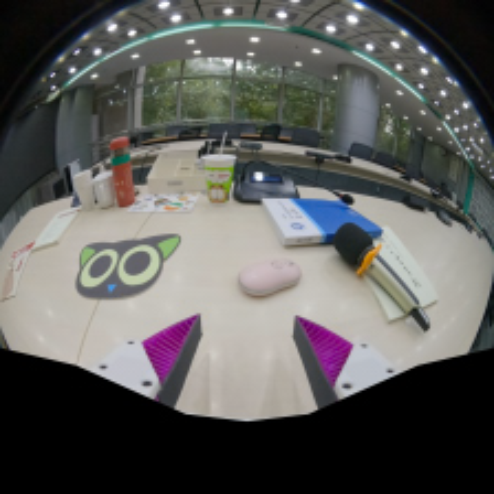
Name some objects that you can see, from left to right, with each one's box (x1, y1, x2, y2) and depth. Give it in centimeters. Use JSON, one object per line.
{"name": "cat face mouse pad", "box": [75, 234, 181, 300], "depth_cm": 29.0}
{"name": "white mug", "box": [93, 172, 115, 210], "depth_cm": 44.8}
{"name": "red bottle", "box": [110, 137, 135, 207], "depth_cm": 41.0}
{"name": "colorful sticker sheet", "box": [128, 192, 198, 214], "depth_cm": 52.8}
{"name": "beige box", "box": [148, 150, 205, 194], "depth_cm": 60.0}
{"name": "green and white cup", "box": [203, 154, 236, 203], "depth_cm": 45.6}
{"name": "pink computer mouse", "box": [238, 258, 302, 296], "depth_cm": 28.0}
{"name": "blue and white book", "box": [262, 198, 382, 245], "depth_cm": 42.4}
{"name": "black microphone", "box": [307, 150, 353, 163], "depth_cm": 150.4}
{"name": "black microphone", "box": [331, 190, 355, 205], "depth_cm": 51.4}
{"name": "black microphone", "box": [333, 223, 430, 331], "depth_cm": 30.9}

